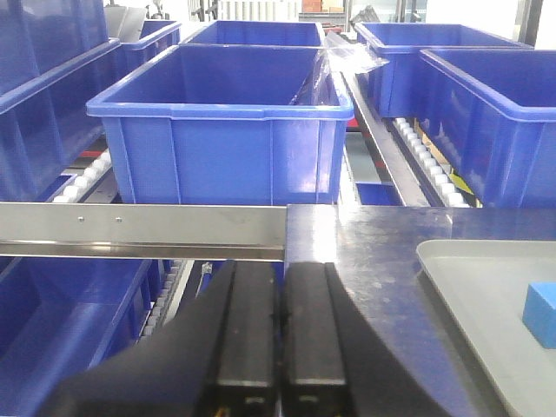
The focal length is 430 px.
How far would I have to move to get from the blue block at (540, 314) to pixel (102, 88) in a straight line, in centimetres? 82.5cm.
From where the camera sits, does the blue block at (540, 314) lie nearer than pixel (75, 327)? Yes.
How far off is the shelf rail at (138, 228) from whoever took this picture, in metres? 0.621m.
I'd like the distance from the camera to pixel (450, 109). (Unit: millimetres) 763mm.
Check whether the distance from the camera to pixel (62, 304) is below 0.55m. No.
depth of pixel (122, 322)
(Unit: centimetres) 101.3cm.
